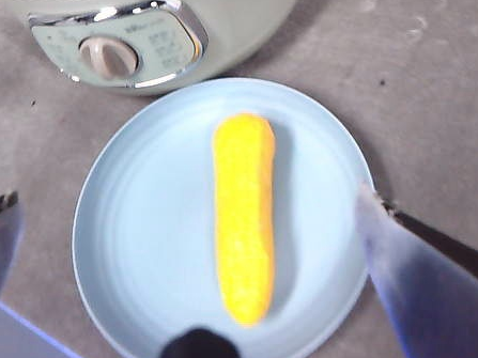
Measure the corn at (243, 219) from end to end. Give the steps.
True size: about 12.9 cm
Endpoints: (243, 113), (243, 325)
Size in the image = 325 - 113 = 212 px
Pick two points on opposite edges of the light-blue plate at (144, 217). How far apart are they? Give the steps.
True size: about 17.2 cm
Endpoints: (219, 333), (224, 80)
Size in the image = sqrt((224 - 219)^2 + (333 - 80)^2) = 253 px
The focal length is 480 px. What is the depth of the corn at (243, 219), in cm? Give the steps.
Distance = focal length * true size / size in the image = 480 * 12.9 / 212 = 29.2 cm
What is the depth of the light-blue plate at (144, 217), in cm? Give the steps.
Distance = focal length * true size / size in the image = 480 * 17.2 / 253 = 32.6 cm
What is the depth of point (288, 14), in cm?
36.4
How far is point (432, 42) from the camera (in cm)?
34.5
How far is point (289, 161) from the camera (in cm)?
33.1
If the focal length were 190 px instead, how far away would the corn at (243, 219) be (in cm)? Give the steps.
Distance = focal length * true size / size in the image = 190 * 12.9 / 212 = 11.6 cm
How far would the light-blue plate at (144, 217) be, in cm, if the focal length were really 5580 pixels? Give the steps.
Distance = focal length * true size / size in the image = 5580 * 17.2 / 253 = 379.4 cm
